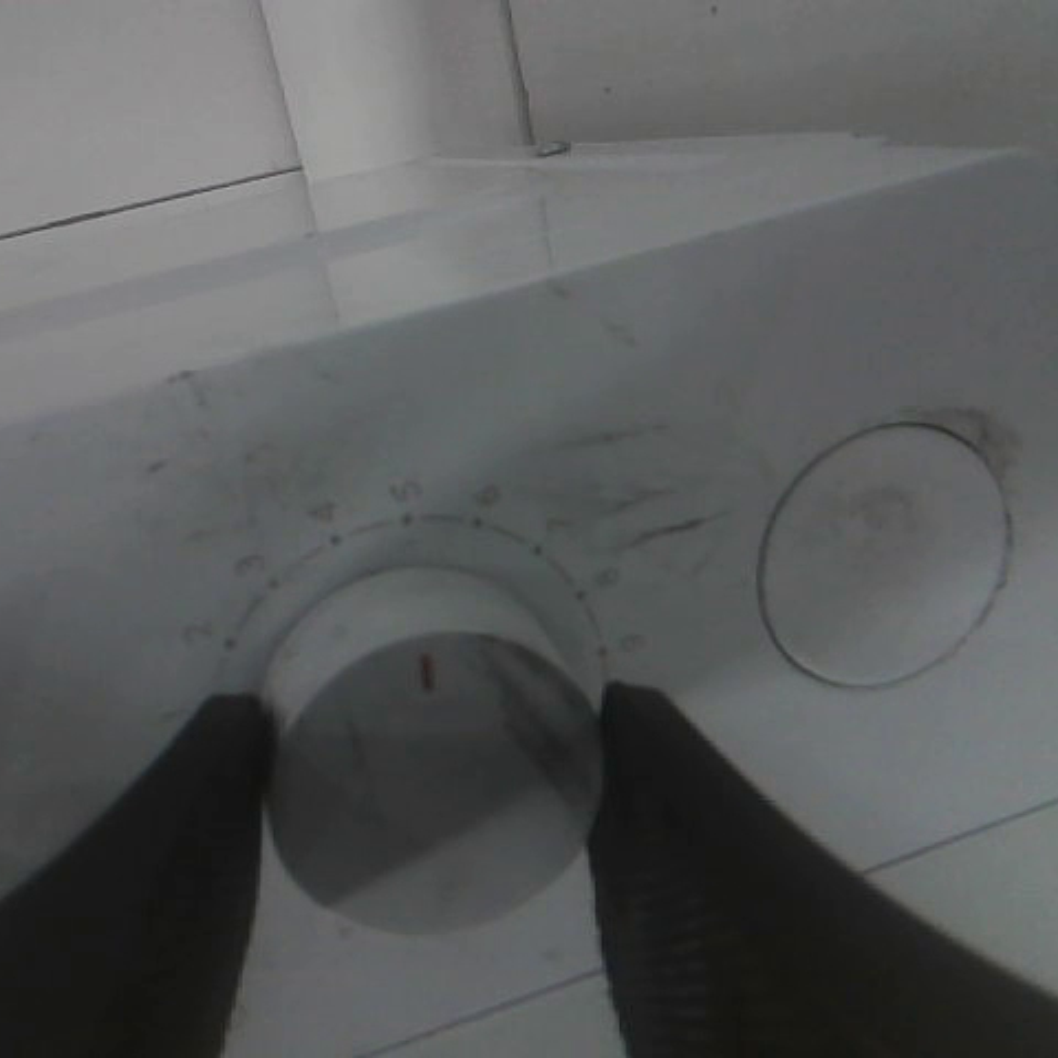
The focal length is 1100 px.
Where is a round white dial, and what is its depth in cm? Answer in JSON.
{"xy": [426, 708], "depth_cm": 11.4}
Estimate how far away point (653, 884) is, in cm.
9.6
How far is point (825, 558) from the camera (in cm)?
14.3
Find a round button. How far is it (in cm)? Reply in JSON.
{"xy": [880, 552], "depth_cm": 14.5}
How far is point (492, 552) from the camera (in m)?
0.131
